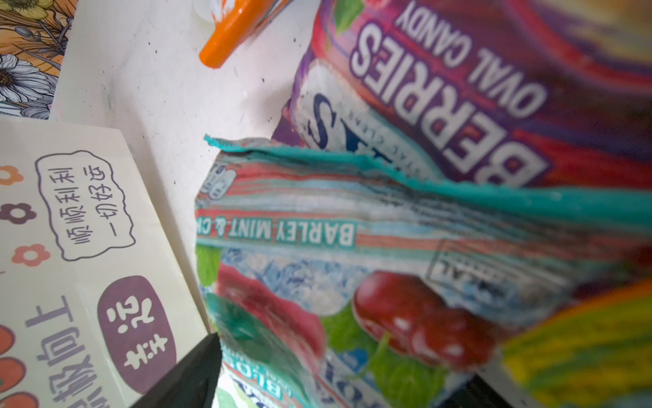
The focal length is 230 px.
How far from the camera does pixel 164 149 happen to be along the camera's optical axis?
19.5 cm

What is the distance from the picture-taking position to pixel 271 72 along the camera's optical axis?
0.395ft

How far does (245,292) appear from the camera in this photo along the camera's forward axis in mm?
70

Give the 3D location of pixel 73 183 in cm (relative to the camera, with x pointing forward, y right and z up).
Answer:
(16.1, -17.3, 2.2)

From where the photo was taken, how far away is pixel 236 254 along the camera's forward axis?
0.225ft

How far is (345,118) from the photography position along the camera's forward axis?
71mm

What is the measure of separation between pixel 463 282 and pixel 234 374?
114mm

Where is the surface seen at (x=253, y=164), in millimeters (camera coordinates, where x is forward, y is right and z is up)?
(77, -22, 16)

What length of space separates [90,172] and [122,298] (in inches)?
3.66

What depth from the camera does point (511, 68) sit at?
41 millimetres

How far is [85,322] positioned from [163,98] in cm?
15.7

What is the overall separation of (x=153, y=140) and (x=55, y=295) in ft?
0.42

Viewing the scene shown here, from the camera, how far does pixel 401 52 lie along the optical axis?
0.176 ft

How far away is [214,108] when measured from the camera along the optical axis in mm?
152

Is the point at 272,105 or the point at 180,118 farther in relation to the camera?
the point at 180,118

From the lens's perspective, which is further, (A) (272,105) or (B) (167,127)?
(B) (167,127)

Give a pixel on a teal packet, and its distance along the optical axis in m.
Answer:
(352,264), 0.052 m

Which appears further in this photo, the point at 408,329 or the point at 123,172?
the point at 123,172
